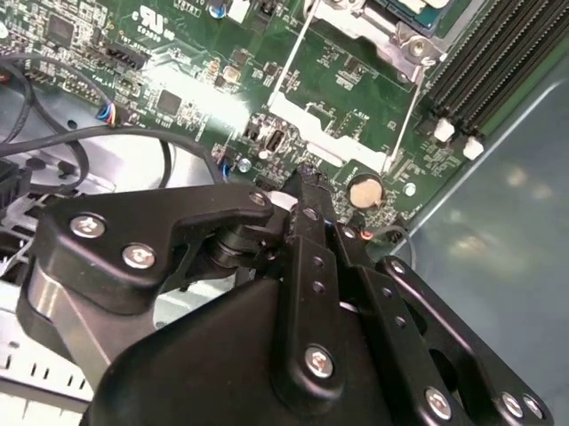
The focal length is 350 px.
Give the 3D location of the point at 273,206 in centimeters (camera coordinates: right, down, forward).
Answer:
(-0.3, -0.2, 11.7)

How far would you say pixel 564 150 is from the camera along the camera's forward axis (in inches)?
6.15

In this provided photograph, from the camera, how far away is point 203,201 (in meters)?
0.098

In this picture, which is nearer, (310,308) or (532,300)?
(310,308)

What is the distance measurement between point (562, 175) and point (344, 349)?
15.6 cm

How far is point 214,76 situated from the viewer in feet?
0.592

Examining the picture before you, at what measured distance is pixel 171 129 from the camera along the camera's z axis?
19.6cm

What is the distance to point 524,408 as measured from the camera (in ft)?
0.265

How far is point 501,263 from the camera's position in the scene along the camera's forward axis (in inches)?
7.93

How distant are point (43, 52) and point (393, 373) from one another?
0.209m

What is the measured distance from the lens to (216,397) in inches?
2.16

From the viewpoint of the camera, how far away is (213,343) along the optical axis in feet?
0.208

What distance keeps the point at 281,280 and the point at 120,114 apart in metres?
0.153

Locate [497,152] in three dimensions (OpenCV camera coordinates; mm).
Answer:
(116, -32, 189)

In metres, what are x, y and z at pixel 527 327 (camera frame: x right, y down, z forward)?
(0.160, 0.076, 0.228)

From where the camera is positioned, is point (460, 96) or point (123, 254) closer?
point (123, 254)

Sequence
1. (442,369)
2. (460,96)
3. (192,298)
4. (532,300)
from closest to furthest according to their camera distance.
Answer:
(442,369) → (192,298) → (460,96) → (532,300)

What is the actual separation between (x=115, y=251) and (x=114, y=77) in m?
0.148

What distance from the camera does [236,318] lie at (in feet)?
0.233

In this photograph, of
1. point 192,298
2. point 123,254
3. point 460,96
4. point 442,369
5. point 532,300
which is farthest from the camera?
point 532,300

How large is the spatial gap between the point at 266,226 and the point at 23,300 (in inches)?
2.57

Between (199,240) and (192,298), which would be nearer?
(199,240)

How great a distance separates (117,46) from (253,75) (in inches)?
2.69
